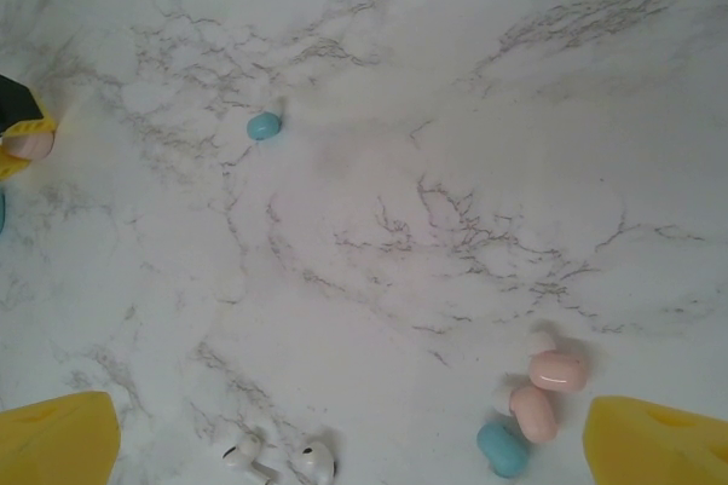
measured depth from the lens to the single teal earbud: 29 centimetres.
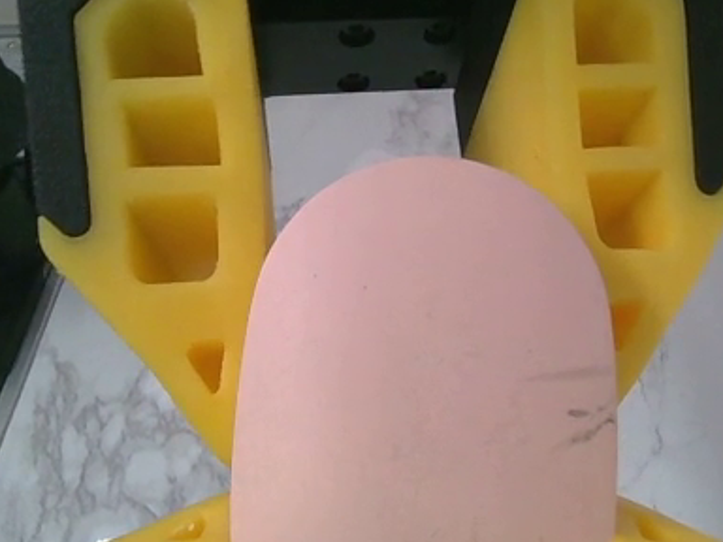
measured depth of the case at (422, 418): 8 centimetres.
